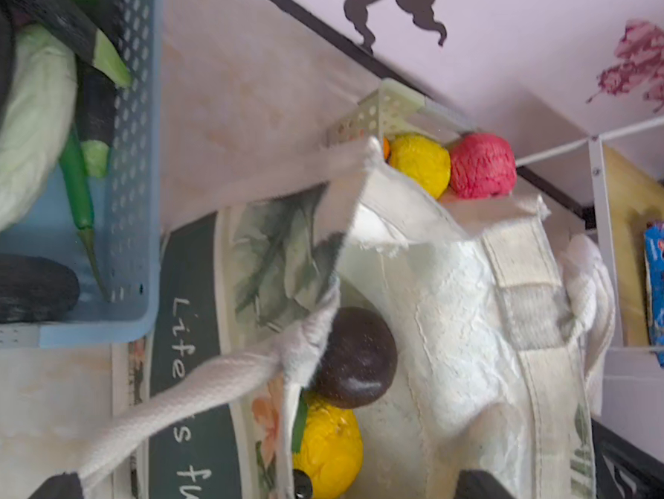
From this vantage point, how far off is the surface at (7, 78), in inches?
The surface at (7, 78) sits about 9.9 in away.
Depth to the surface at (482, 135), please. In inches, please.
It's roughly 21.4 in from the lens.
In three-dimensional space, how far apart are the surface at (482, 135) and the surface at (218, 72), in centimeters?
About 28.0 cm apart.
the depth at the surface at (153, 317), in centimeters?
Somewhere near 28.1 cm.
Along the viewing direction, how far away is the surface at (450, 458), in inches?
The surface at (450, 458) sits about 13.7 in away.
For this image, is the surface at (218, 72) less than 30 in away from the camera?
yes
